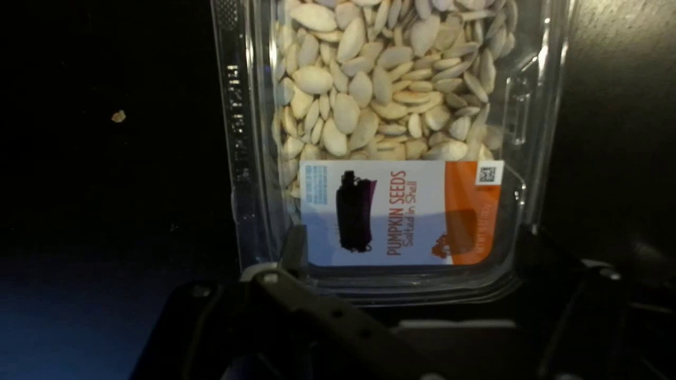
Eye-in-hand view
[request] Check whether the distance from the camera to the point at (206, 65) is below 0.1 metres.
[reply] Nope
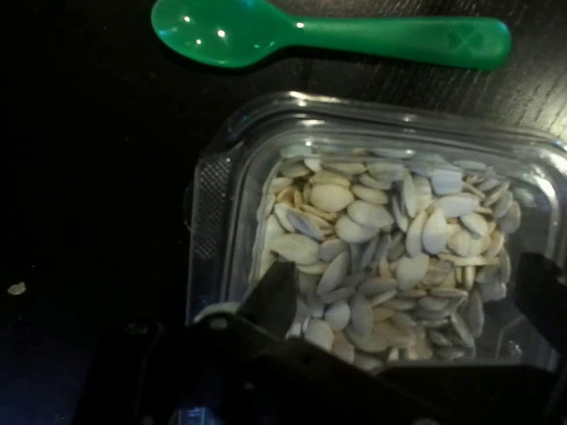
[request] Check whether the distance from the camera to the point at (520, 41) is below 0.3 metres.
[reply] Yep
